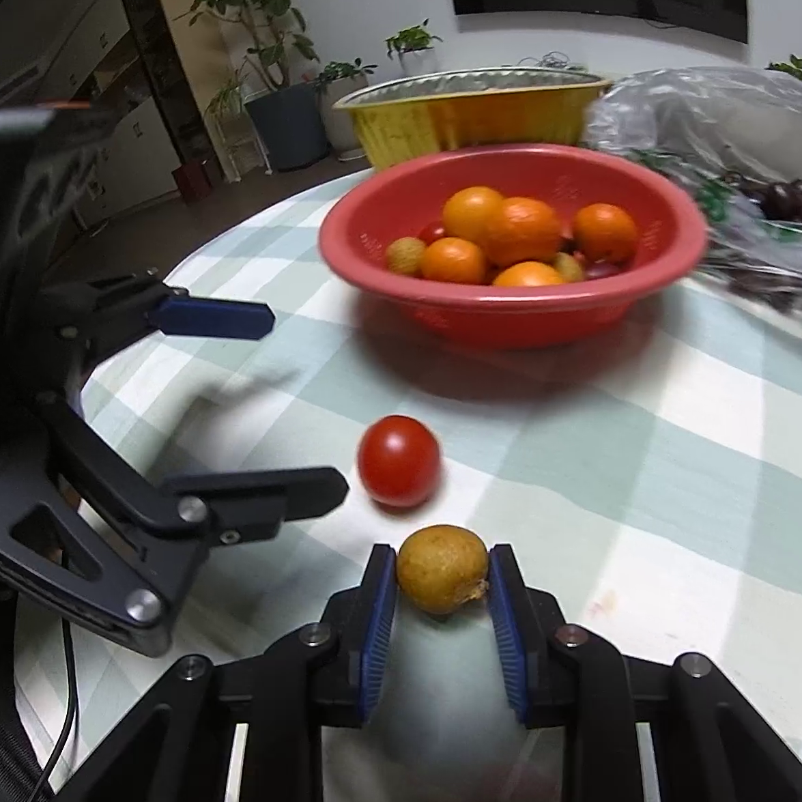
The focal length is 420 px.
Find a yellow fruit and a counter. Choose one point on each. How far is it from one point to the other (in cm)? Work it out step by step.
Yellow fruit: at (441, 568), depth ≈ 11.0 cm
Counter: at (712, 490), depth ≈ 13.9 cm
Gap in the image plane ≈ 10.9 cm
Depth gap = 13.9 - 11.0 = 2.9 cm
Straight-line distance = sqrt(gap in the image plane^2 + depth gap^2) = sqrt(10.9^2 + 2.9^2) = 11.3 cm
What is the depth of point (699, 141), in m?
0.227
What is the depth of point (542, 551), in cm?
14.0
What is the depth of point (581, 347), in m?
0.189
